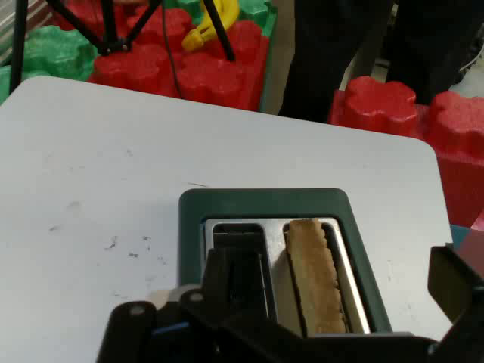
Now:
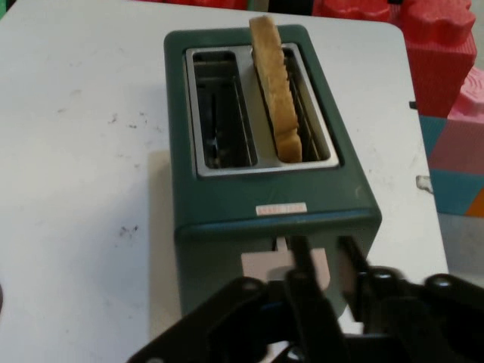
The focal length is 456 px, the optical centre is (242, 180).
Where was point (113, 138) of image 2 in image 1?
[110, 269]
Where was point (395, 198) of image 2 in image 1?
out of view
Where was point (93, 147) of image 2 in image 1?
[86, 280]
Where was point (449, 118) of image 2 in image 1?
[473, 228]
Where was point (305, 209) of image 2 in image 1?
out of view
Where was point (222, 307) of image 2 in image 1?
out of view
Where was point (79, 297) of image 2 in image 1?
out of view
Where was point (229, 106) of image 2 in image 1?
[250, 274]
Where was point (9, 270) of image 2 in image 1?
out of view
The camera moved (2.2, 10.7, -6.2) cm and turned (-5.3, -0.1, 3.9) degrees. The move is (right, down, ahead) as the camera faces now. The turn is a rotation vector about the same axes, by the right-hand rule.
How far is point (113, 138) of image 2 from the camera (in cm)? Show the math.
Match in image 1: (110, 269)
Lens distortion: small
Without the rotation = (110, 269) rotated by (5.3, 0.1, -3.9) degrees = (118, 234)
Parallax in y = 234 - 138 = 96 px
Pixels from centre = 234 - 180 = 54 px
Depth = (focal length · move down - pixels from centre · move ahead) / parallax = (456 · 10.7 - 54 · (-6.2)) / 96 = (4879.2 - (-334.8)) / 96 = 5214 / 96 = 54.3 cm
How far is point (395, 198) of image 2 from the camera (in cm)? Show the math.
Match in image 1: out of view, so can't triangulate
Depth ≈ 49.3 cm
